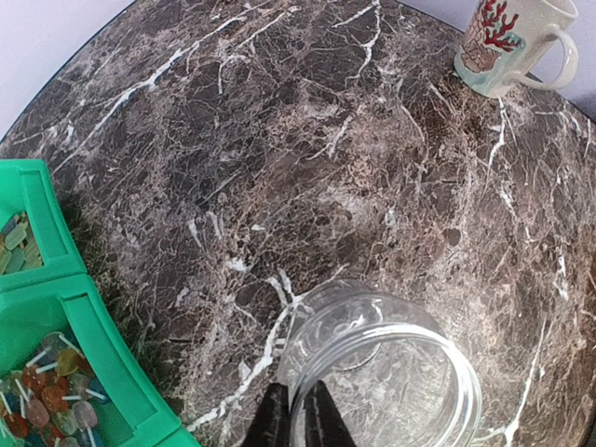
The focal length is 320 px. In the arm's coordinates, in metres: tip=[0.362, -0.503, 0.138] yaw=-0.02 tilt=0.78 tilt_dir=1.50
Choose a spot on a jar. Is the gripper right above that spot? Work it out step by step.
Jar: at (404, 388)
Going straight down, the gripper lands at: (289, 365)
Offset right in the picture ≈ 0.084 m
Offset up in the picture ≈ -0.023 m
Picture right, in the arm's axes = (cos(yaw), sin(yaw)) = (cos(-0.02), sin(-0.02)) = (1.000, -0.020)
Picture up, in the arm's axes = (-sin(yaw), cos(yaw)) = (0.020, 1.000)
Move = offset right · picture right + offset up · picture up = 0.084 · (1.000, -0.020) + (-0.023) · (0.020, 1.000) = (0.084, -0.025) m
Goal = tip + move = (0.362, -0.503) + (0.084, -0.025) = (0.446, -0.528) m
Distance to move = √(0.084² + (-0.025)²) = 0.088 m
Lined up (within 0.02 m)? 0.088 ≥ 0.02, so no
